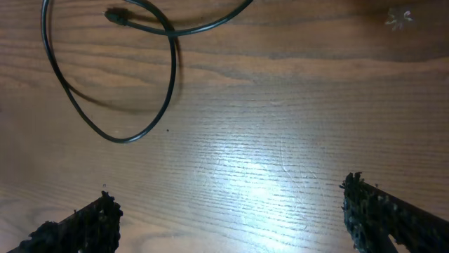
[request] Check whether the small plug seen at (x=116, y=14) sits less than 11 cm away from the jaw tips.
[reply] no
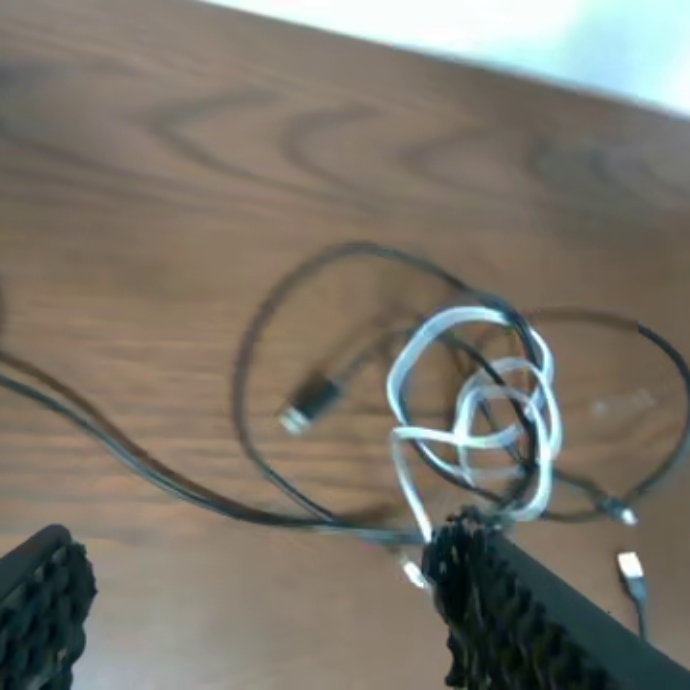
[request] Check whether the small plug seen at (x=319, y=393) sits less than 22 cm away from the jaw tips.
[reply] no
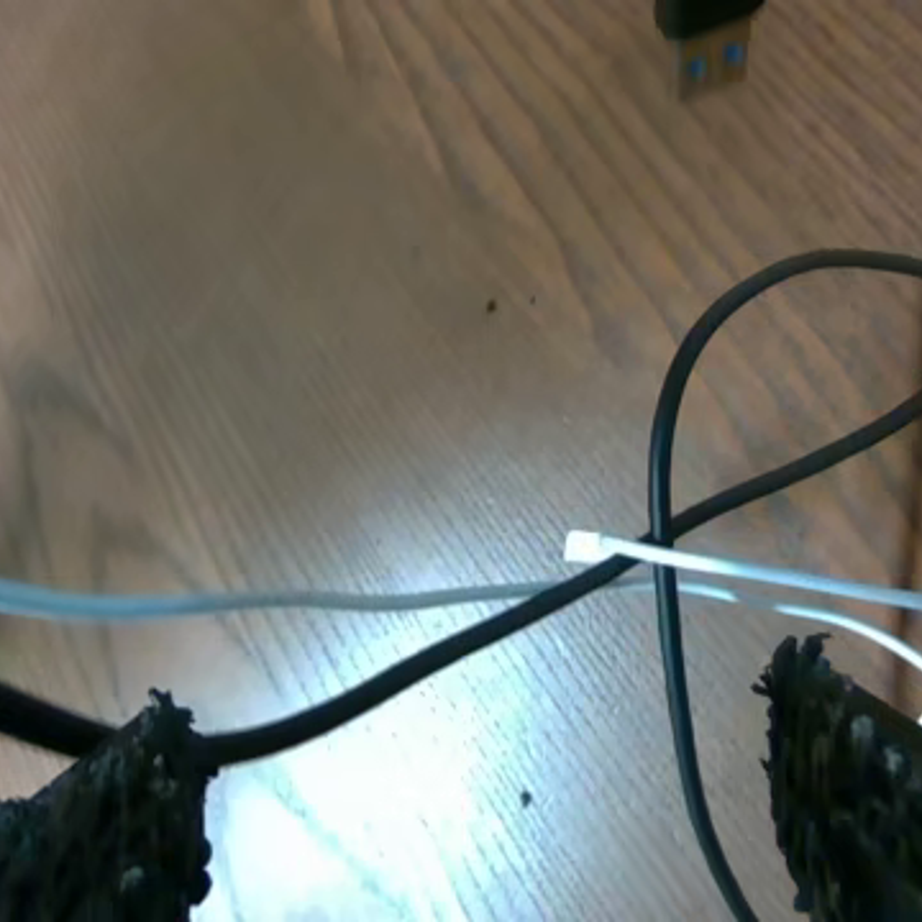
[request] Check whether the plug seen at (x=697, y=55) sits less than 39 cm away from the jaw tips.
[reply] yes
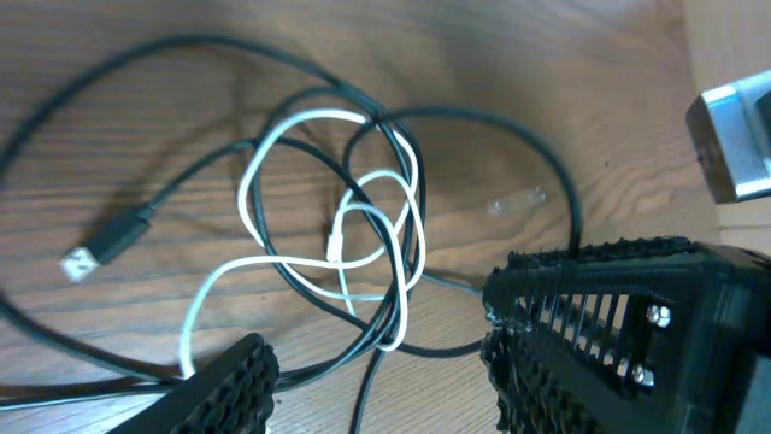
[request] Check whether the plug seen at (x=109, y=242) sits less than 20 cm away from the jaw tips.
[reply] yes
